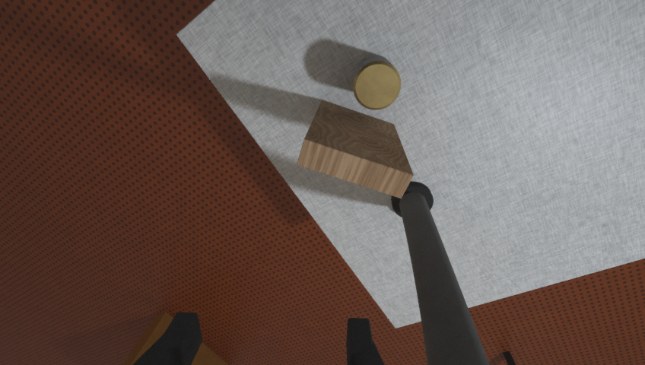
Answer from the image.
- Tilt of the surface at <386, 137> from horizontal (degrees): 90 degrees
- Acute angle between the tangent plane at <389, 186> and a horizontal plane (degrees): 0 degrees
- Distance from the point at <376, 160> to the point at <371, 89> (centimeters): 13.2 centimeters
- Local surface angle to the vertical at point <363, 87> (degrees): 90 degrees
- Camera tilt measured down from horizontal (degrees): 61 degrees
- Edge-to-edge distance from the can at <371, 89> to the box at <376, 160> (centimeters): 3.6 centimeters
